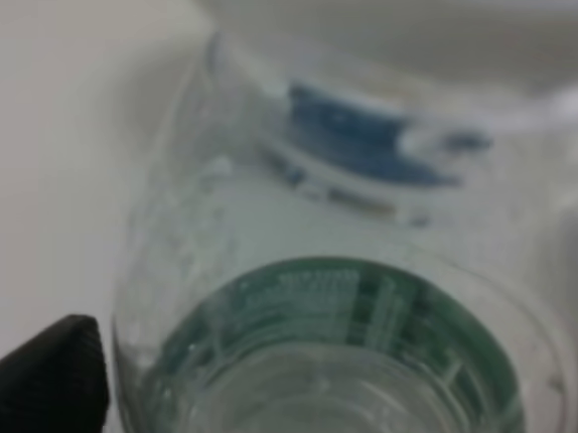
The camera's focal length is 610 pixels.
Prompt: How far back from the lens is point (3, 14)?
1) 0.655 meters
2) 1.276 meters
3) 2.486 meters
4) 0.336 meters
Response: 4

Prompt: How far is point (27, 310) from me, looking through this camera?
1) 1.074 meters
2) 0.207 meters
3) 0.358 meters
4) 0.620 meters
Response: 2

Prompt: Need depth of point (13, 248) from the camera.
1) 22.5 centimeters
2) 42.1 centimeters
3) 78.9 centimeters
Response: 1

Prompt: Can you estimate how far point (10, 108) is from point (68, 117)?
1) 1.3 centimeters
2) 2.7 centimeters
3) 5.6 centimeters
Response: 2

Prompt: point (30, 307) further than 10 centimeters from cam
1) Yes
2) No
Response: 1

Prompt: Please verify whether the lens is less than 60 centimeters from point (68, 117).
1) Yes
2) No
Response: 1

